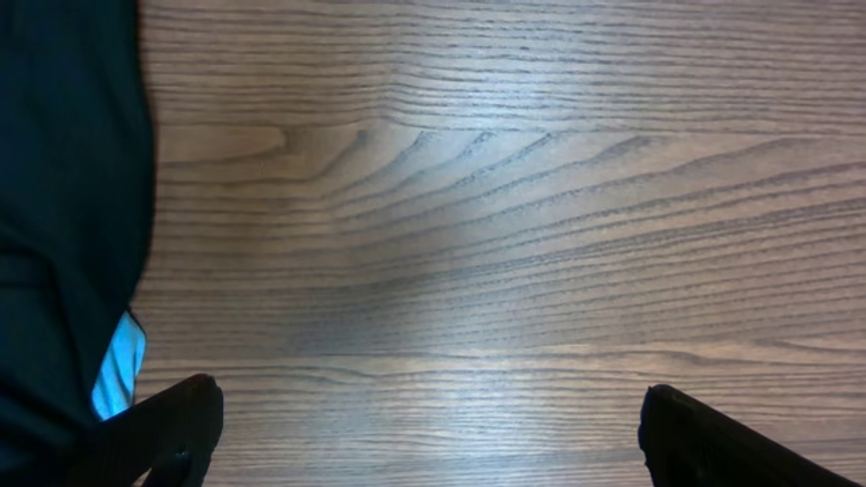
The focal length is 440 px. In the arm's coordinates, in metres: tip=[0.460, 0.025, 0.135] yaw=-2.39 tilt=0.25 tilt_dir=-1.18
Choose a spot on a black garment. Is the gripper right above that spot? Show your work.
Black garment: pixel (61, 203)
Spot straight below the gripper: (408, 250)
Offset right in the image ≈ -0.155 m
Offset up in the image ≈ 0.027 m
Image right, in the arm's axes = (cos(yaw), sin(yaw)) = (cos(-2.39), sin(-2.39)) = (-0.731, -0.683)
Image up, in the arm's axes = (-sin(yaw), cos(yaw)) = (0.683, -0.731)
Move = offset right · image right + offset up · image up = -0.155 · (-0.731, -0.683) + 0.027 · (0.683, -0.731) = (0.132, 0.086) m
Target = tip + move = (0.460, 0.025) + (0.132, 0.086) = (0.592, 0.111) m
Length of the move = √(0.132² + 0.086²) = 0.158 m
Lined up (within 0.02 m)? 0.158 ≥ 0.02, so no
